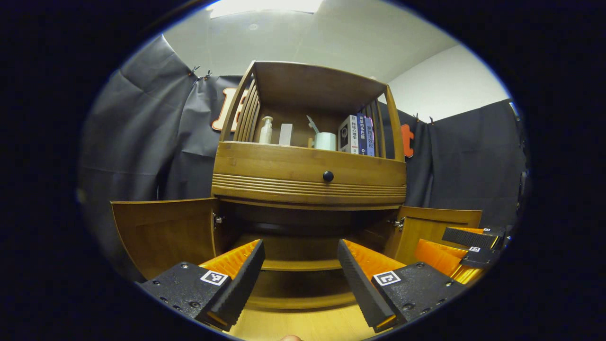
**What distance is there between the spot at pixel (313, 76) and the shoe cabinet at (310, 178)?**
49.9 cm

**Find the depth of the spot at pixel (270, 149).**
33.5 cm

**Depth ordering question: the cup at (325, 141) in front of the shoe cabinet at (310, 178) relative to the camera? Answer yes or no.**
no

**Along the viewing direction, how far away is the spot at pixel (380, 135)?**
57.3 cm

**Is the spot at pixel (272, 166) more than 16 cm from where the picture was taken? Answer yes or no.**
yes

